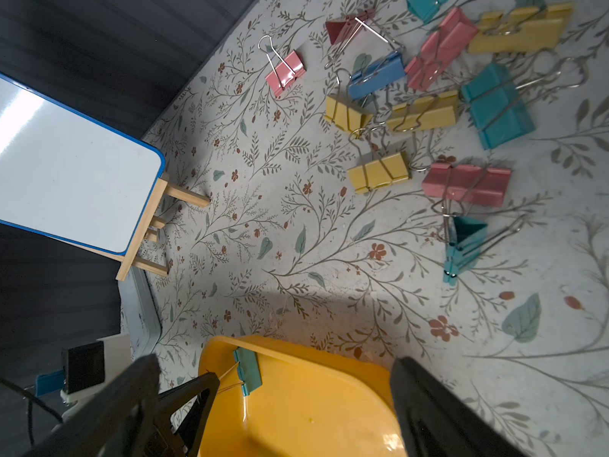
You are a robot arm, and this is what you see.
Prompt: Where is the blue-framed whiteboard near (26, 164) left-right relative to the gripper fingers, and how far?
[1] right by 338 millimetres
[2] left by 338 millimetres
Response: 2

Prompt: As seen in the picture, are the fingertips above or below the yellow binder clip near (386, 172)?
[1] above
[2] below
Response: 2

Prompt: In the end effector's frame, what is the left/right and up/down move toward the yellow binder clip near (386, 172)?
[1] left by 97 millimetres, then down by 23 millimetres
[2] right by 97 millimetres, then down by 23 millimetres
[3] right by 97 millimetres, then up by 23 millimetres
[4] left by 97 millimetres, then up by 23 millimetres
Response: 3

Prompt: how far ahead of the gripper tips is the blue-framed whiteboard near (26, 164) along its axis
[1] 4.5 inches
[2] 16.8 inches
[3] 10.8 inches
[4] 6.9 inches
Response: 3

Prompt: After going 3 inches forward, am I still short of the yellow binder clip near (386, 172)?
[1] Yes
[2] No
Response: 1

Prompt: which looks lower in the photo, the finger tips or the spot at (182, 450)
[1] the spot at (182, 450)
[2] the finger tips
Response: 1

